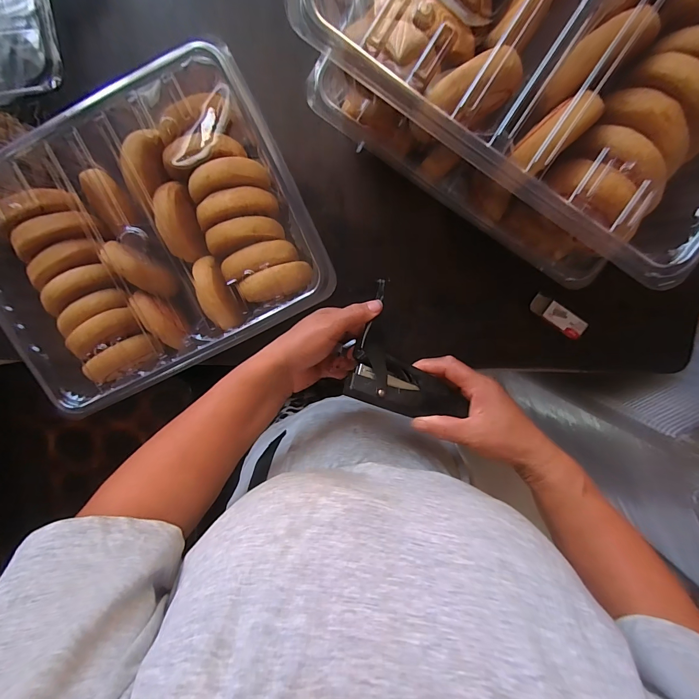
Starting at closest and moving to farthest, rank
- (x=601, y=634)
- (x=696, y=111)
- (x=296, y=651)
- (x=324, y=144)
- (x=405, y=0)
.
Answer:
1. (x=296, y=651)
2. (x=601, y=634)
3. (x=405, y=0)
4. (x=696, y=111)
5. (x=324, y=144)

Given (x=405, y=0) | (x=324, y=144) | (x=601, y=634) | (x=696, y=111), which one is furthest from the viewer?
(x=324, y=144)

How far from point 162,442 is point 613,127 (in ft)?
1.605

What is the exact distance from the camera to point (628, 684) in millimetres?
171

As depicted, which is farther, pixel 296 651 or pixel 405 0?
pixel 405 0

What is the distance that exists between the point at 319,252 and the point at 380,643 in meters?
0.356

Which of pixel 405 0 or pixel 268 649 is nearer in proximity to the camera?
pixel 268 649

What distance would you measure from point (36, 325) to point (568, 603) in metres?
0.623

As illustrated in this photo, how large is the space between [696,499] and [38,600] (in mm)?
862

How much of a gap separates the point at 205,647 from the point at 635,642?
28.6 centimetres

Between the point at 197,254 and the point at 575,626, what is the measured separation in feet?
1.674

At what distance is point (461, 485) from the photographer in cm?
29.3

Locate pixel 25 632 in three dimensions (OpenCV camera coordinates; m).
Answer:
(-0.173, 0.151, 0.184)

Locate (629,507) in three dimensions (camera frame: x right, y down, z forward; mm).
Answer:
(551, 311, 682)

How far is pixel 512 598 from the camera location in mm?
197

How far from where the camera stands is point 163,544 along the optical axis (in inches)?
9.71

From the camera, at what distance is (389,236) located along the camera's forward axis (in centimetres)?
52.4

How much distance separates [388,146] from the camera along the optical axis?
1.323 feet

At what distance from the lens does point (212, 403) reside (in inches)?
12.14

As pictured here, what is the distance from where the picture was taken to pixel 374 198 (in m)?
0.511

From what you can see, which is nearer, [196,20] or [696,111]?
[696,111]

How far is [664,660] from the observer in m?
0.223

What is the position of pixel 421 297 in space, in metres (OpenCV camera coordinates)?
(0.113, -0.081, 0.540)
